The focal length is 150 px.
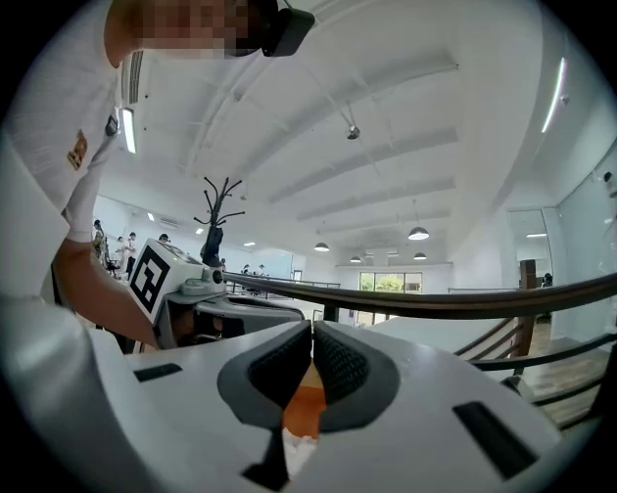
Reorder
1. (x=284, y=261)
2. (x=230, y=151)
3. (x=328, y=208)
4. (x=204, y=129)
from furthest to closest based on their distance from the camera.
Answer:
1. (x=284, y=261)
2. (x=328, y=208)
3. (x=230, y=151)
4. (x=204, y=129)

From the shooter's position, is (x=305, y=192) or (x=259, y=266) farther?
(x=259, y=266)

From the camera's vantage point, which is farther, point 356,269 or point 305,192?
point 356,269

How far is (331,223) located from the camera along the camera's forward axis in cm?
739.8

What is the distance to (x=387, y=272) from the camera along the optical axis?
26.023 feet

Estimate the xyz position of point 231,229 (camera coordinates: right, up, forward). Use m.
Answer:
(-3.788, 0.848, 6.820)

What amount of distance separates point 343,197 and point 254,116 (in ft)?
13.21

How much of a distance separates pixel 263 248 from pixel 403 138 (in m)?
7.25

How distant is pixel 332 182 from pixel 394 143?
2.30 meters

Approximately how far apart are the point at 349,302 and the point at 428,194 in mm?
5704

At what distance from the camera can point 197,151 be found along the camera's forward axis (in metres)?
3.16

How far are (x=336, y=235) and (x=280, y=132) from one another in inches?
238.39

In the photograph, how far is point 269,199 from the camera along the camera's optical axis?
6.10 meters

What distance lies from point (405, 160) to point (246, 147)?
4375mm

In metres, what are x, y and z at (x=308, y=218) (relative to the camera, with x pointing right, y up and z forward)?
(0.023, 1.325, 6.946)

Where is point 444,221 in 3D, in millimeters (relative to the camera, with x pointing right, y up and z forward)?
(5971, 1112, 5124)

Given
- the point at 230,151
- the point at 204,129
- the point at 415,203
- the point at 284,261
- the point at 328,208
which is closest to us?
the point at 204,129

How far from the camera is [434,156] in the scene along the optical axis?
287.4 centimetres

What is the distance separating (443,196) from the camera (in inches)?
157.19

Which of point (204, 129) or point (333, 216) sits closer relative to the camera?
point (204, 129)

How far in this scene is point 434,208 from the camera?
15.697 ft

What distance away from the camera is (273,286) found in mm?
963

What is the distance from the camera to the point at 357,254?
842.9 cm
